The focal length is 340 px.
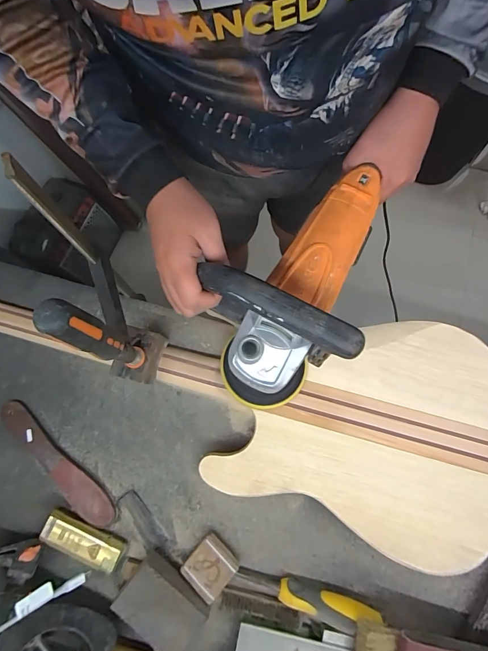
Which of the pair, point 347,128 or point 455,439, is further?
point 455,439

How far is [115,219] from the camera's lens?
4.506ft

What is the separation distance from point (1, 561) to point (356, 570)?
450mm

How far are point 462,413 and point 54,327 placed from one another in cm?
51.1

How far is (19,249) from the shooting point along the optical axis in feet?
3.757

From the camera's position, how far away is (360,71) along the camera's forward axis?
0.297m

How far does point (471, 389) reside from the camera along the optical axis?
0.480 metres

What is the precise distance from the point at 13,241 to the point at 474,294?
1.772 meters

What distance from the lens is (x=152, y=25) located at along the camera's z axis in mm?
228

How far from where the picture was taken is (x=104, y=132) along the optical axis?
0.334 meters

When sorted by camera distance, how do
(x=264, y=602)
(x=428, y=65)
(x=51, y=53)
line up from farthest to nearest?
(x=264, y=602), (x=428, y=65), (x=51, y=53)

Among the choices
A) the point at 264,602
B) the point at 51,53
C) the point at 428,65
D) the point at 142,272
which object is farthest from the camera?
the point at 142,272

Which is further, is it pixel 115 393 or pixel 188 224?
pixel 115 393

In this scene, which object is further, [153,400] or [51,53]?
[153,400]

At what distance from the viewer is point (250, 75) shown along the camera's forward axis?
28.1 centimetres

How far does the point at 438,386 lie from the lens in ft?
1.576

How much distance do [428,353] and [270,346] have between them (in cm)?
26.2

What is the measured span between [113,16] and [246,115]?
0.135 metres

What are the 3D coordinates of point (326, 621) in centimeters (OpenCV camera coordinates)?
(10.2, 36.4, 42.9)

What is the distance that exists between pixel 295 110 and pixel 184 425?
0.424m

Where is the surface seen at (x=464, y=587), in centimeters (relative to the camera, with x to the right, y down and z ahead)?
(29.1, 34.5, 45.6)

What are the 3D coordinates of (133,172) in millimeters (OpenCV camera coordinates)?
(-113, -158, 343)

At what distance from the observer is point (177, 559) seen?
46.4 centimetres
